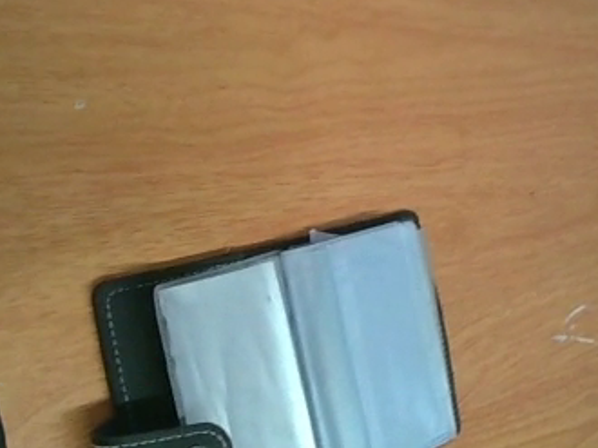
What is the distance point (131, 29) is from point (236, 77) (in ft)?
0.15

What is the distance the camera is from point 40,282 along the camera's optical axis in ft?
0.72

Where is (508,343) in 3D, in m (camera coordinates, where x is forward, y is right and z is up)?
(0.362, 0.107, -0.061)

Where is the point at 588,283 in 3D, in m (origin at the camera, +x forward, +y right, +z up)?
(0.417, 0.172, -0.035)

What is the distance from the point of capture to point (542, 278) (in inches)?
15.32

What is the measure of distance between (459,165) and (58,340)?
0.21 meters

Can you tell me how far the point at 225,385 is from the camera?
245 mm

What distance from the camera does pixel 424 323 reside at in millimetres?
305

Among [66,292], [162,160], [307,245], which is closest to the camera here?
[66,292]

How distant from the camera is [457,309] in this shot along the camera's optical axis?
340 millimetres

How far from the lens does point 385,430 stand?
0.934 feet

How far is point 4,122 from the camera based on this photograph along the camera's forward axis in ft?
0.72

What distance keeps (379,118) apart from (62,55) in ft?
0.48

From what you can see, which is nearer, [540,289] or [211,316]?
[211,316]

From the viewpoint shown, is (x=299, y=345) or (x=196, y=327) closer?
(x=196, y=327)

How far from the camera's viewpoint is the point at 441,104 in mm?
351

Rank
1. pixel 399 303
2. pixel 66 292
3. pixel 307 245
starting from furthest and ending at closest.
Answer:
pixel 399 303 > pixel 307 245 > pixel 66 292

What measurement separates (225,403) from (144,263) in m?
0.05

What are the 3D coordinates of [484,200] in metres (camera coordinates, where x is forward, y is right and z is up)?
(0.364, 0.096, 0.012)

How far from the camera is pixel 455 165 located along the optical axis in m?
0.35

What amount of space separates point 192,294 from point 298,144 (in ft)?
0.27
